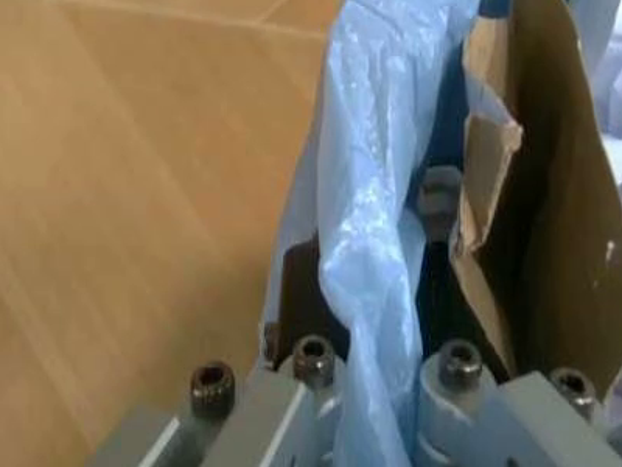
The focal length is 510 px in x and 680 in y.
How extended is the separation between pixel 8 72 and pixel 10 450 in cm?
25.2

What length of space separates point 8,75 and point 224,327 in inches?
10.49

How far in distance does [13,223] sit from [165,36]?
18.7 centimetres

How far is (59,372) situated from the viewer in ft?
1.27

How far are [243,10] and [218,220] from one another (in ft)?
0.58

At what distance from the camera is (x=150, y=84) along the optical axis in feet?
1.54

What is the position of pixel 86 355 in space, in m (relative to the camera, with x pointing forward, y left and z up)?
(0.392, 0.175, -0.071)

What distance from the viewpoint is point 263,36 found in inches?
19.81

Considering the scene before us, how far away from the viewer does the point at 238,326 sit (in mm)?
412

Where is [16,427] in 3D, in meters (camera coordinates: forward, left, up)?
(0.371, 0.218, -0.107)

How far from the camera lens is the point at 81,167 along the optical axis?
0.44m

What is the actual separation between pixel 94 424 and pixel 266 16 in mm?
326

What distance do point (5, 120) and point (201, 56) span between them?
0.18 metres

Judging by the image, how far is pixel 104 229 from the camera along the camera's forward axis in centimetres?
42.4

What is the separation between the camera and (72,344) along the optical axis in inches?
15.49

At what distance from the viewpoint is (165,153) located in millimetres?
452

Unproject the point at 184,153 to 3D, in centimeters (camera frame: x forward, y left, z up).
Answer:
(45.4, 11.4, 5.4)

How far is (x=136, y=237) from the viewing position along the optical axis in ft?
1.40
